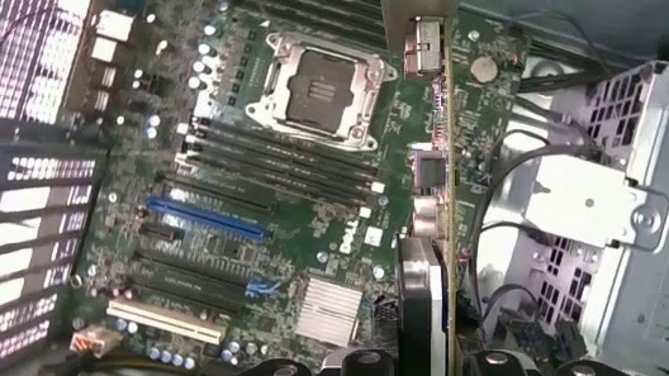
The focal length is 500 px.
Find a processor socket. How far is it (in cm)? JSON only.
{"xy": [321, 89], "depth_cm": 37.7}
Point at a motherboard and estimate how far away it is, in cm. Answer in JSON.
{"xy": [265, 122], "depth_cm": 37.7}
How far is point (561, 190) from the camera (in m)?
0.304
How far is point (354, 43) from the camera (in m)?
0.379
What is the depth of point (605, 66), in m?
0.375
